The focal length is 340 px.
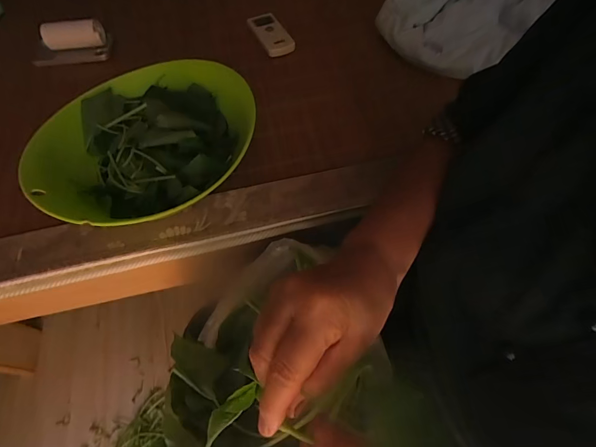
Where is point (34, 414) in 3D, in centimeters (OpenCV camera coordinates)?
(-61.3, 44.0, 81.3)

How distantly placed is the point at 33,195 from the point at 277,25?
1.825 ft

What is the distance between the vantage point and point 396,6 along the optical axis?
605 millimetres

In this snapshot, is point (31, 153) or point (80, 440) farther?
point (80, 440)

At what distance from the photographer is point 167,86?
515mm

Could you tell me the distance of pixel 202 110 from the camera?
48.7 centimetres

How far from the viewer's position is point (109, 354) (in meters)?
0.855

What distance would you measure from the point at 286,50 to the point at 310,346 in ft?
2.005

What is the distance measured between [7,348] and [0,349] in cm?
1.2

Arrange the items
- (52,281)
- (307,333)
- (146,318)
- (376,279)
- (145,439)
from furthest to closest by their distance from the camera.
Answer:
(146,318)
(145,439)
(52,281)
(376,279)
(307,333)

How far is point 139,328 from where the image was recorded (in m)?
0.866

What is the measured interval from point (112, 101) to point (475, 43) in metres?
0.603

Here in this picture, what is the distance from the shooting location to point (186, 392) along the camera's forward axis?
1.117 feet

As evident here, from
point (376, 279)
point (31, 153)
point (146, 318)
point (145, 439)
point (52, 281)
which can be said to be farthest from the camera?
point (146, 318)

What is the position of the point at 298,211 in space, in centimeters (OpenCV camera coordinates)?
(0.0, -1.8, 47.1)

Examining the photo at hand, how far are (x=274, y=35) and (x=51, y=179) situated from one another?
0.494 meters

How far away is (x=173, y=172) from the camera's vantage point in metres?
0.421

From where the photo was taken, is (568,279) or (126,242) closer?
(568,279)

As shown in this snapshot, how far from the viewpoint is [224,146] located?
0.480 m

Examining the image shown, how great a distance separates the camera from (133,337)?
85.9 cm

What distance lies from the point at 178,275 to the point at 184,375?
0.279m

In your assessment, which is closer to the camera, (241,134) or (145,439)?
(241,134)

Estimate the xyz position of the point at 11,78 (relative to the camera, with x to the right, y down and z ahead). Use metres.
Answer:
(-0.587, -0.296, 0.668)
